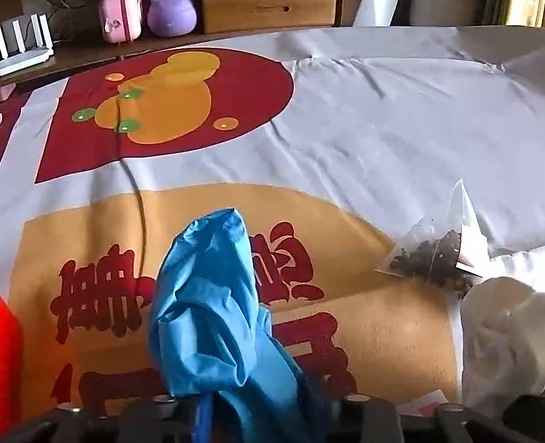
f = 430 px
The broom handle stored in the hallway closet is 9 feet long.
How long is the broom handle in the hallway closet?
9 feet

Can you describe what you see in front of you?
A crumpled blue plastic-like item is close in front of me over a table covered with a white, orange and dark red patterned cloth, with a small clear packet of dark contents and a crumpled whitish item to the right.

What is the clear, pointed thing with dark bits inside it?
It looks like a small transparent bag or packet holding something dark.

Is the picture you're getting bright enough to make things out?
Yes, the scene is lit well enough to see the objects and the cloth's pattern clearly.

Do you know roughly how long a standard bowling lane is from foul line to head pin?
About 60 feet (18 metres)

how far is it the point located at (225, 313) to the printed tablecloth located at (408, 135)
(Unit: cm) Round it. Digits only.
24

Is the spot at pixel (20, 85) less than 93cm out from the lens? (yes/no)
No.

